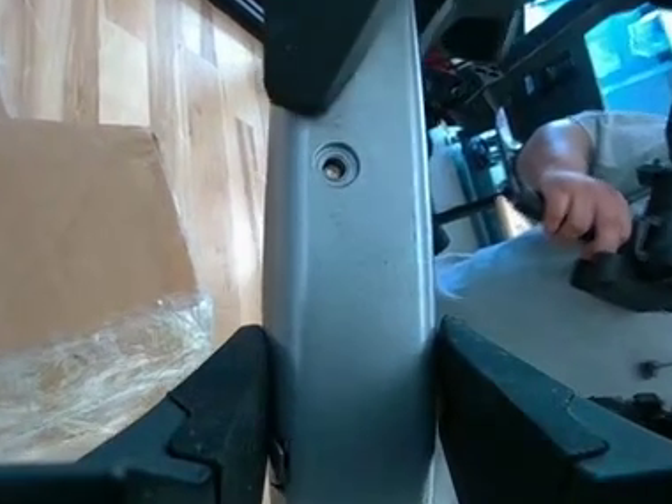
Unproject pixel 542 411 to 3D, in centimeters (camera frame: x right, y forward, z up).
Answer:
(2.5, 7.2, -2.0)

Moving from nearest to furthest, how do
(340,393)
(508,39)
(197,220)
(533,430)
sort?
(533,430) → (340,393) → (508,39) → (197,220)

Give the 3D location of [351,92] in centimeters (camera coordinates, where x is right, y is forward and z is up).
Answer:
(0.2, 9.9, 2.8)

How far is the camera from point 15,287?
19.5 centimetres

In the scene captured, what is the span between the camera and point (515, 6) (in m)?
0.176

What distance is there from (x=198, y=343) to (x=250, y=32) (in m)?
0.442

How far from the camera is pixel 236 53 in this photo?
0.569m

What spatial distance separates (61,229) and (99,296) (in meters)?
0.031

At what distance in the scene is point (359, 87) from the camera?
100 millimetres

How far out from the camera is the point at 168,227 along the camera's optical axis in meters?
0.268

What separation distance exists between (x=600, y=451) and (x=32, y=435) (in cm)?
18.5

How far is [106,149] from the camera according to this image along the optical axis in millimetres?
247

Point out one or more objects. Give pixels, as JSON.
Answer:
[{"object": "person", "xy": [563, 197]}]

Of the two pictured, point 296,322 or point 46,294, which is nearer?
point 296,322

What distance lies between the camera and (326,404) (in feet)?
0.317

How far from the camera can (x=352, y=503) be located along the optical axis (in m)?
0.096

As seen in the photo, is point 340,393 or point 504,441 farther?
point 340,393

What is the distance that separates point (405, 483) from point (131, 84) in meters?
0.401
